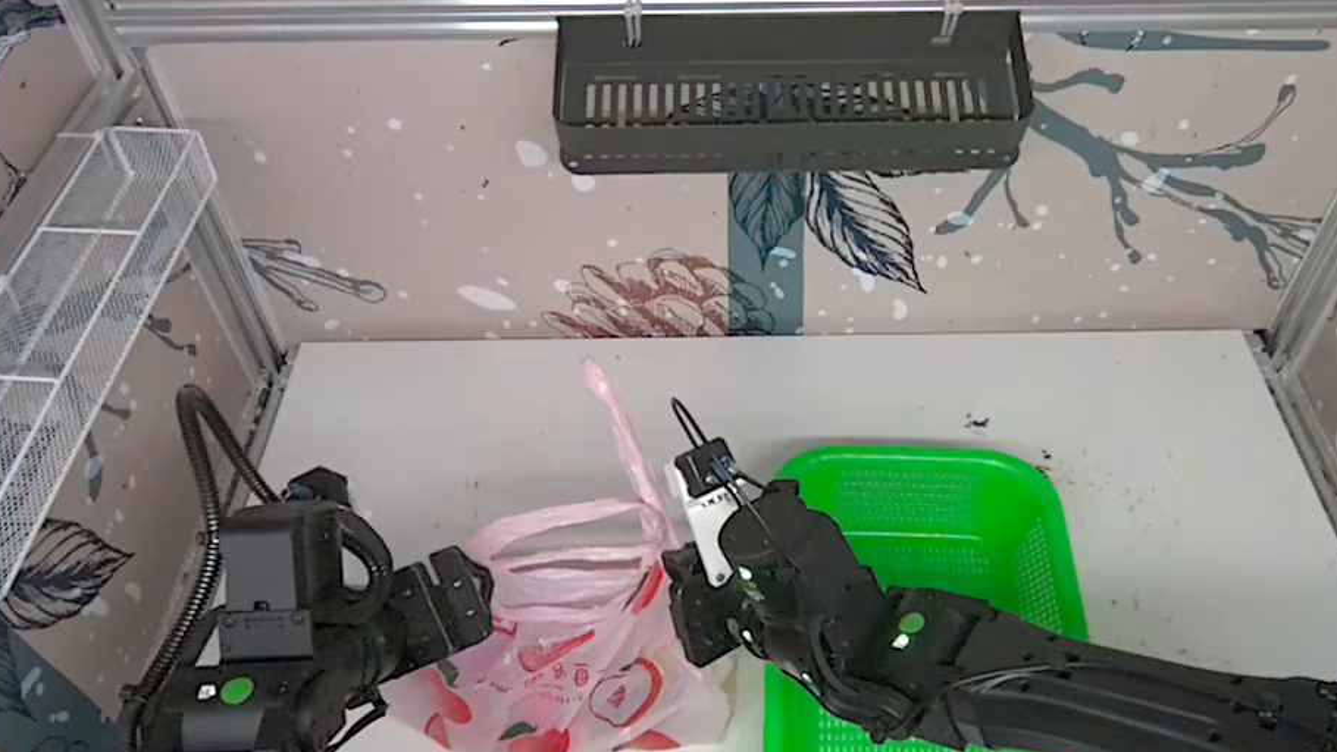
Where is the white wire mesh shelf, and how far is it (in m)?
(24, 356), 0.810 m
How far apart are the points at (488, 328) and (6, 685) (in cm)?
61.2
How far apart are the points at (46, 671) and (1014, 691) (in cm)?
79.7
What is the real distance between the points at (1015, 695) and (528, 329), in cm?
86.2
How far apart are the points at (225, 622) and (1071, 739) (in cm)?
45.4
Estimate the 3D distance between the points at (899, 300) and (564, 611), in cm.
61.9
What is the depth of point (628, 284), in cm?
124.8
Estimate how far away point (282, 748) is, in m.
0.52
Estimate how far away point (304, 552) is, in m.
0.60
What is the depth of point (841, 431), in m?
1.21
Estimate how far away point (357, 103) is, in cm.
105.7
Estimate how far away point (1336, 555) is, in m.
1.06
